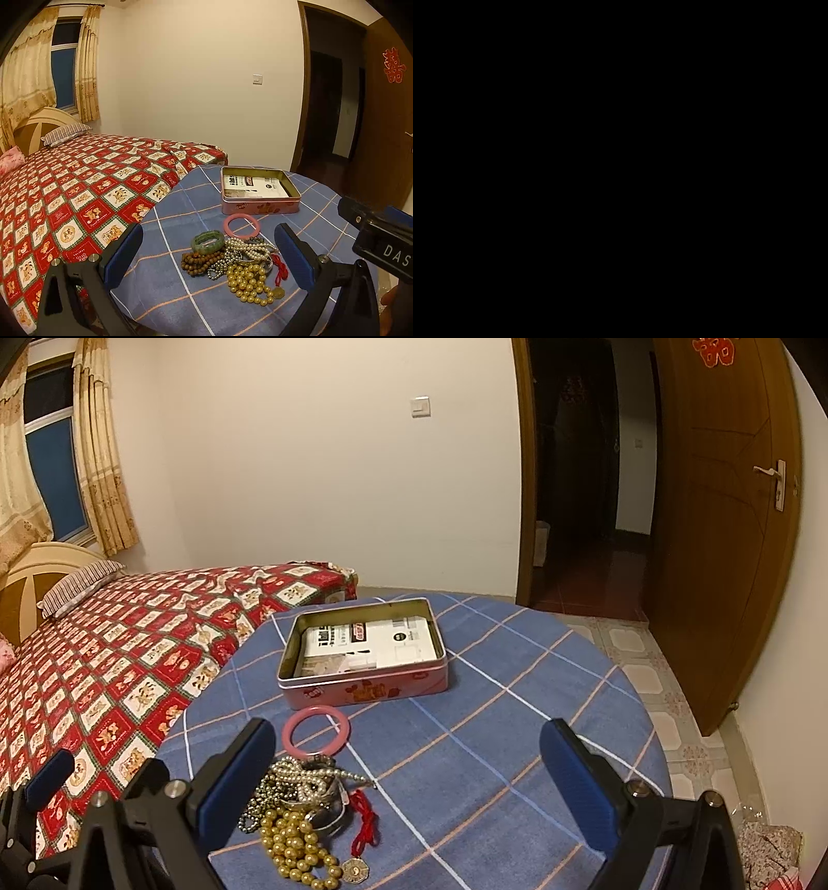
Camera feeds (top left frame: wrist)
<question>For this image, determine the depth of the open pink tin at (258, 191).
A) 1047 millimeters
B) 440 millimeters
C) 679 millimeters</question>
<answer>B) 440 millimeters</answer>
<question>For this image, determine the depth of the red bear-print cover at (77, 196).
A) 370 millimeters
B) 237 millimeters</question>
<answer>A) 370 millimeters</answer>
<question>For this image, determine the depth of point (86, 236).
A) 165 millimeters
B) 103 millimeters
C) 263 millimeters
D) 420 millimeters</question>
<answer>C) 263 millimeters</answer>
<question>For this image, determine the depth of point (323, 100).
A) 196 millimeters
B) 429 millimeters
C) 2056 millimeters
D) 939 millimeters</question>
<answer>C) 2056 millimeters</answer>
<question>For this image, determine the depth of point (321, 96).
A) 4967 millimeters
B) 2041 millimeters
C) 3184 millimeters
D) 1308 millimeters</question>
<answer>B) 2041 millimeters</answer>
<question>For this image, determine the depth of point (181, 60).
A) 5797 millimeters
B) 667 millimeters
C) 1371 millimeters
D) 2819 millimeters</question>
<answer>C) 1371 millimeters</answer>
